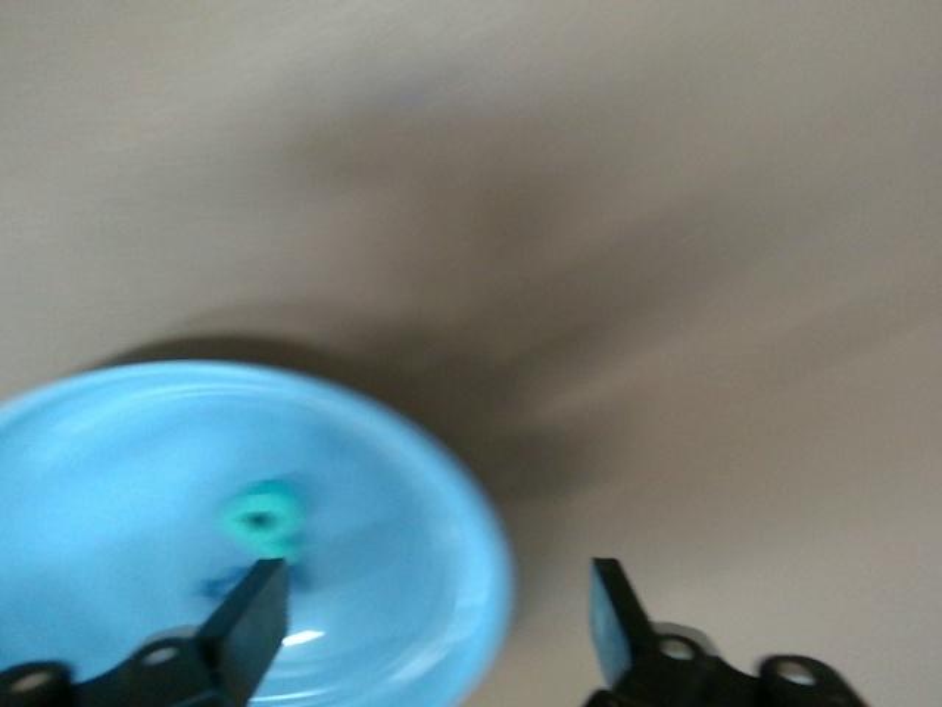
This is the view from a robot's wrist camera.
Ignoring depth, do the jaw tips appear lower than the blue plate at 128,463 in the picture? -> yes
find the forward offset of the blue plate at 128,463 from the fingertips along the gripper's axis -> 3 cm
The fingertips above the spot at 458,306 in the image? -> no
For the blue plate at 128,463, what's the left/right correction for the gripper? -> left 11 cm
